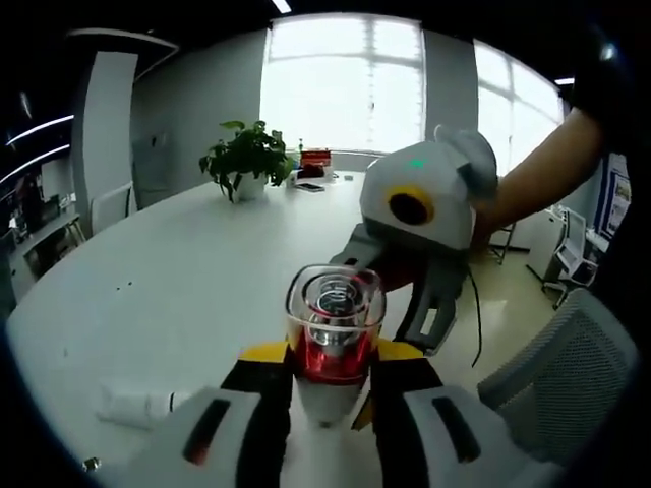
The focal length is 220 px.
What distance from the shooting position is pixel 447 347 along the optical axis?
0.228 metres

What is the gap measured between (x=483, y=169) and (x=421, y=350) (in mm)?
114

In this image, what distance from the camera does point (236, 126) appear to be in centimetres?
74.9

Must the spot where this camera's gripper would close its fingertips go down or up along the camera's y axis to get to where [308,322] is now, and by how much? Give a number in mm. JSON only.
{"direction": "up", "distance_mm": 20}

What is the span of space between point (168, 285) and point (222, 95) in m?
2.565

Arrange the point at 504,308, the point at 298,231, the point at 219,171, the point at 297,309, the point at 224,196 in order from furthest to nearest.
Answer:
the point at 504,308, the point at 224,196, the point at 219,171, the point at 298,231, the point at 297,309

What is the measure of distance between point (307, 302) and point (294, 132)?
239.0 centimetres

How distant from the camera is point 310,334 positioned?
0.080 metres

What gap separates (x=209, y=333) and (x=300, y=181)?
112.1 cm

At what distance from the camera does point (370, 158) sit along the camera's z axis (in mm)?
2116

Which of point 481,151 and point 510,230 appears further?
point 510,230

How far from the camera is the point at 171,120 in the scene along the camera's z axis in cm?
193.3

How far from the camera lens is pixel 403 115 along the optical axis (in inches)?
74.67

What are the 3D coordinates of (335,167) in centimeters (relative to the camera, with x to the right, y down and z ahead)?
(5.7, -81.0, 219.0)

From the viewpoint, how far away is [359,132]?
2043mm

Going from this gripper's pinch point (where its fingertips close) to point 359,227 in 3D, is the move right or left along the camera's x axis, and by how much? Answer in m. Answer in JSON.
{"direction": "right", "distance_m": 0.026}

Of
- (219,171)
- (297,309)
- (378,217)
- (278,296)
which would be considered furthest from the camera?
(219,171)

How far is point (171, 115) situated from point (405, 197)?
3.292 m

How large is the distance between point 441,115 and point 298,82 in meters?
1.582

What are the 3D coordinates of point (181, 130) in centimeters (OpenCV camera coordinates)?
(-192.2, -146.1, 200.1)

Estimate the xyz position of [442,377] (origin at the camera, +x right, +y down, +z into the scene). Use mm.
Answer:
(132, 157, 188)

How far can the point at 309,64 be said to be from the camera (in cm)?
172.6

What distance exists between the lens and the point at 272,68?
175.6 cm

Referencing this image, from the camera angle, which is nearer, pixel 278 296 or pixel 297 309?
pixel 297 309

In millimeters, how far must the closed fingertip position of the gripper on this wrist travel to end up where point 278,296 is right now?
213

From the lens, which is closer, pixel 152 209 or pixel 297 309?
pixel 297 309

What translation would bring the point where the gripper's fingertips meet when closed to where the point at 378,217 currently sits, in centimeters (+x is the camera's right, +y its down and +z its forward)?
(3.4, -6.7, 1.1)
